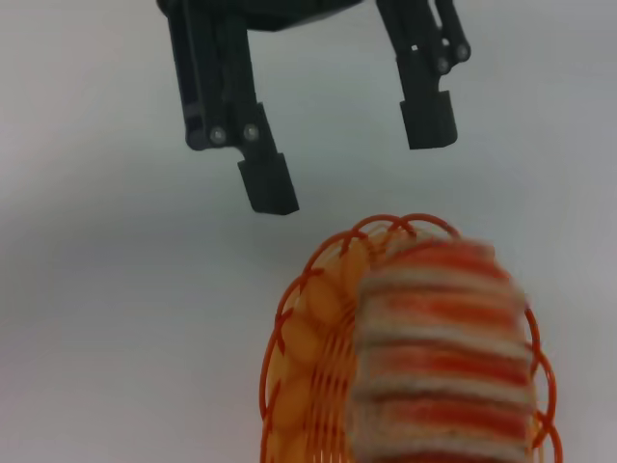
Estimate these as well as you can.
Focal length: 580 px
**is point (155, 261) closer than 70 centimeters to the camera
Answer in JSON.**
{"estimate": true}

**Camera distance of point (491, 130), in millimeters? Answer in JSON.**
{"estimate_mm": 375}

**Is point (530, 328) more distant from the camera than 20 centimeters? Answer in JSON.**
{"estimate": true}

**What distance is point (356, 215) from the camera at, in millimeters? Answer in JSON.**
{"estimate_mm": 333}

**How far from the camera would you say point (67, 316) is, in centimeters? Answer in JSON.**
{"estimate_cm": 28.3}

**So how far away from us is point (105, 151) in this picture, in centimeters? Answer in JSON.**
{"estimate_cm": 31.9}

